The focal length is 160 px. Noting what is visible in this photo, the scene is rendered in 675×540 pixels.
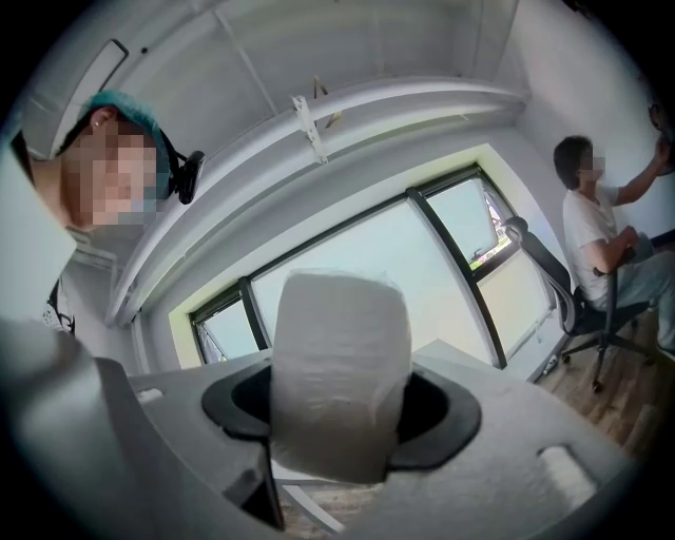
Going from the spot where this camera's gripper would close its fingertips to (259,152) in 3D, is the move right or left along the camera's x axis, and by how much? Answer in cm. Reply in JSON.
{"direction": "left", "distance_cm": 45.2}

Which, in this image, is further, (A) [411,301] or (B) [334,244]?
(B) [334,244]

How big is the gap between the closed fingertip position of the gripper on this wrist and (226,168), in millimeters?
955

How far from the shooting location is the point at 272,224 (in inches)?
41.91

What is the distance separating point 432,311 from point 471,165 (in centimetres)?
151.9

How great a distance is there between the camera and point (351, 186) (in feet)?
3.32

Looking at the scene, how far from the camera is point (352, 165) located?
41.24 inches

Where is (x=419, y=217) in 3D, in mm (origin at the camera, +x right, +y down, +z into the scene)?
(690, -457, 1260)

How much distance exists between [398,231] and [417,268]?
13.64 inches

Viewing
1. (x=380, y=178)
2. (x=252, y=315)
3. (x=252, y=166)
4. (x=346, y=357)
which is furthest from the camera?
(x=252, y=315)

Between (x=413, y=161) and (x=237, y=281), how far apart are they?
175.5cm

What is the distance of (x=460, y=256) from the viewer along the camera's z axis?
104.6 cm

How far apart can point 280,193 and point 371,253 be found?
0.83 meters

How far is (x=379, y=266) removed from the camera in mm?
1256

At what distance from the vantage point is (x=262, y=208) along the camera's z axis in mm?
1056

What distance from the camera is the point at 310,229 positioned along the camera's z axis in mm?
1162

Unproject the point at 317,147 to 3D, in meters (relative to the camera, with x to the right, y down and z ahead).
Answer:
(-0.118, -0.688, 0.757)

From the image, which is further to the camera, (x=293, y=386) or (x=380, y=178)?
(x=380, y=178)

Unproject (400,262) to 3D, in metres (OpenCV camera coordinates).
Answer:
(0.489, -0.069, 1.234)

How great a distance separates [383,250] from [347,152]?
0.78 metres

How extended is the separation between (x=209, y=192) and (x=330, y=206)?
0.79 metres

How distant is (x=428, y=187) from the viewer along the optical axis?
119.3cm

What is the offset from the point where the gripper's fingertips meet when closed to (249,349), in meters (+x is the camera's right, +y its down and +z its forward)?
(-0.878, 0.726, 1.260)

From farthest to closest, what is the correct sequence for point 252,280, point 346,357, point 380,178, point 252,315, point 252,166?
point 252,280 → point 252,315 → point 380,178 → point 252,166 → point 346,357

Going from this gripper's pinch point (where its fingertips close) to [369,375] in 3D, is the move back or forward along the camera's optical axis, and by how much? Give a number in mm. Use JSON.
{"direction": "back", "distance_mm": 40}

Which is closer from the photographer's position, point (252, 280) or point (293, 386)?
point (293, 386)

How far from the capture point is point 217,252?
1113 mm
